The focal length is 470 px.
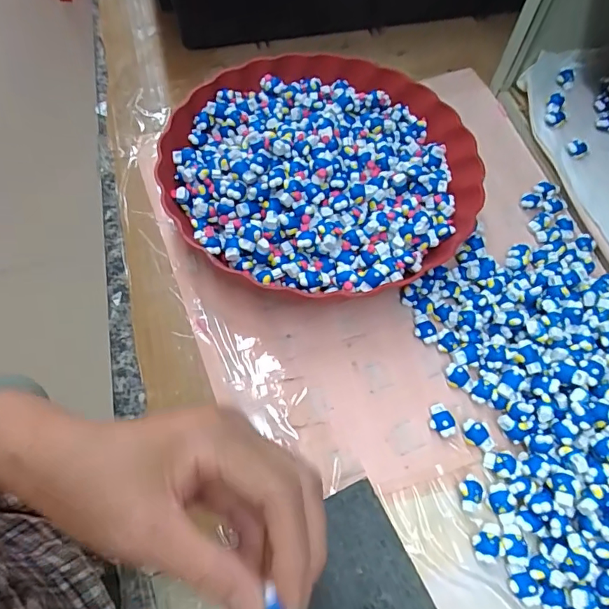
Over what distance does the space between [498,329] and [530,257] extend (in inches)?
3.24

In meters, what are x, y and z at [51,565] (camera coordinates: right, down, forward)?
(-0.169, 0.175, 0.315)

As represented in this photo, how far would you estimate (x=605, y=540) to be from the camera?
268mm

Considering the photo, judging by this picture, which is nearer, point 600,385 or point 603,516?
point 603,516

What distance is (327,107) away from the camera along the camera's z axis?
40.6 centimetres

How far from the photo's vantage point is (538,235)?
0.40m

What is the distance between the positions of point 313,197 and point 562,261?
0.20 metres

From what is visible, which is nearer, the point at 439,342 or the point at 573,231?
the point at 439,342

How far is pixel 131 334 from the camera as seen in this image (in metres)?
0.35

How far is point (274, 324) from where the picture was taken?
348 millimetres

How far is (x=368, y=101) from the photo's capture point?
1.364 feet

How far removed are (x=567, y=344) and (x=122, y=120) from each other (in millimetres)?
427

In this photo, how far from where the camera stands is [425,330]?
0.34 m

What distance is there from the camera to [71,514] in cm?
19.0

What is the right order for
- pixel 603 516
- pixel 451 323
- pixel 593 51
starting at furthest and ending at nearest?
pixel 593 51 > pixel 451 323 > pixel 603 516

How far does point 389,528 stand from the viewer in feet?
0.88

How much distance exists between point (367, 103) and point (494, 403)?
274 millimetres

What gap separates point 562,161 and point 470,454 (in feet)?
0.94

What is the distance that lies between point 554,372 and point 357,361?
0.13 meters

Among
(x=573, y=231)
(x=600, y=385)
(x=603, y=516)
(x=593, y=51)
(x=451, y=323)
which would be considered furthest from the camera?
(x=593, y=51)

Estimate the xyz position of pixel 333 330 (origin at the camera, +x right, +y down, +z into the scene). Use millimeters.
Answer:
(21, 19, 346)

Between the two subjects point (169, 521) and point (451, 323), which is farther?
point (451, 323)

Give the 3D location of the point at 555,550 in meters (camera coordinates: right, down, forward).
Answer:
(0.143, 0.140, 0.267)
